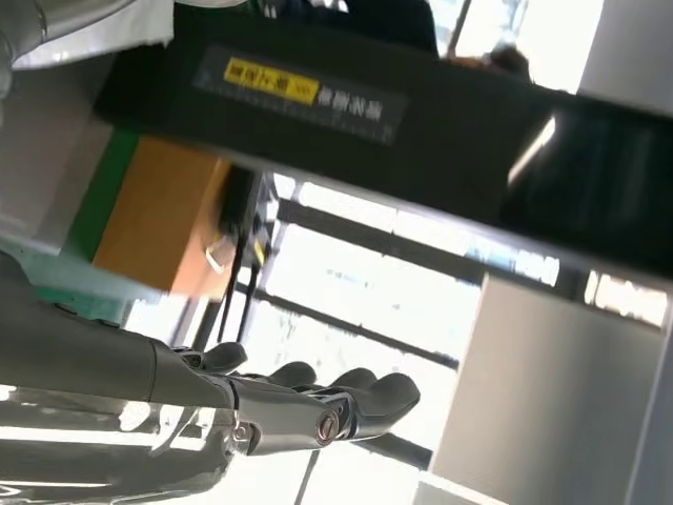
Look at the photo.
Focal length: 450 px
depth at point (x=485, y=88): 17.4 inches
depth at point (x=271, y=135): 17.4 inches
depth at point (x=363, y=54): 17.8 inches
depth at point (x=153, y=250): 22.0 inches
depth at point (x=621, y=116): 16.9 inches
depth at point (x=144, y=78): 17.8 inches
